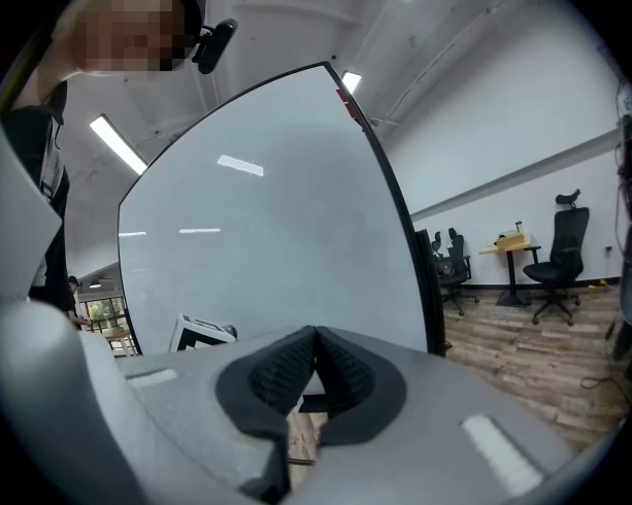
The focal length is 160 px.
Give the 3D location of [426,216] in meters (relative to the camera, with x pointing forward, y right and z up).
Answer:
(2.397, 1.972, 0.629)

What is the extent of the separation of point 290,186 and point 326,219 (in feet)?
0.345

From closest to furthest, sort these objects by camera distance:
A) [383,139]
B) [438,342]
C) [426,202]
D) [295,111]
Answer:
[438,342] → [295,111] → [426,202] → [383,139]

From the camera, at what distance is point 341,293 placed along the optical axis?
0.963 ft

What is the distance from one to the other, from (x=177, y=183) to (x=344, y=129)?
50.8 cm

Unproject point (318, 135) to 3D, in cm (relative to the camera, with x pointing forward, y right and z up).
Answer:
(29.6, 0.4, 26.0)

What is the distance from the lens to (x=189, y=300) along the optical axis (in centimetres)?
36.2

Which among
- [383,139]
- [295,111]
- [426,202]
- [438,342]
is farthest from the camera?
[383,139]

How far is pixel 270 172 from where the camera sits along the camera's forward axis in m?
0.314

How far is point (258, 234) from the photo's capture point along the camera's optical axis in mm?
320

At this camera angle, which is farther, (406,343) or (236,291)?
(236,291)

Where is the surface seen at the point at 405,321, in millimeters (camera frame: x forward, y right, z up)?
(273, 179, -138)

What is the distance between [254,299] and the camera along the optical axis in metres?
0.324

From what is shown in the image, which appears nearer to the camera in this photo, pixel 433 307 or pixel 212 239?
pixel 433 307

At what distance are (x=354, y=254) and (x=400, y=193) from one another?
15.2 cm

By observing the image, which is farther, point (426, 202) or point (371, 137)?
point (426, 202)

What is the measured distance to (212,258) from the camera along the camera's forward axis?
34.2cm

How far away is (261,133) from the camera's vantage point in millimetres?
318

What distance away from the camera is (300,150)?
11.92 inches

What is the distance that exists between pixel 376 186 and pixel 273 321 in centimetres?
35.3

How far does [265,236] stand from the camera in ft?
1.041

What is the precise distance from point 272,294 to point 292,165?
0.916 ft

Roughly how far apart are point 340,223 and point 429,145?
9.393 feet
